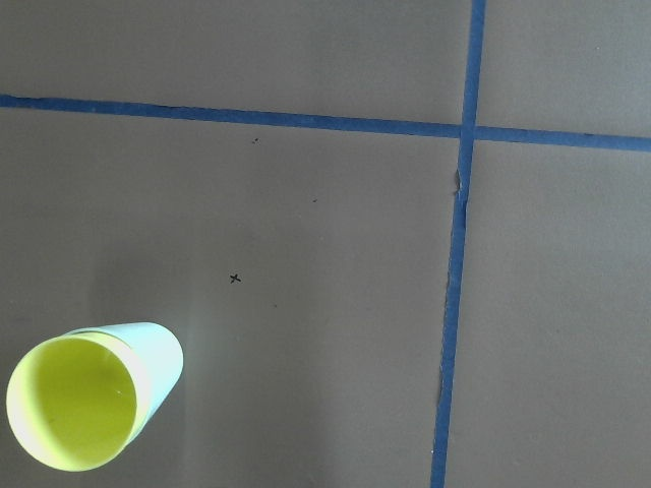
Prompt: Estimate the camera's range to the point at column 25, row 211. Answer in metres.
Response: 0.365 m, roughly.

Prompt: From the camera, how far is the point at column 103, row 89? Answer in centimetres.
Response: 36.3 cm or so.

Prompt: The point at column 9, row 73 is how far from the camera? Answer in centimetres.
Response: I'd estimate 36.6 cm.

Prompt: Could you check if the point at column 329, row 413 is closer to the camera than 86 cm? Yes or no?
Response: yes

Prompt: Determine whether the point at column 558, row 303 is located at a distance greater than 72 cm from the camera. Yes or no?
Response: no

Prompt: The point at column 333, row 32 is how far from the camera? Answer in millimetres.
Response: Estimated at 354 mm.

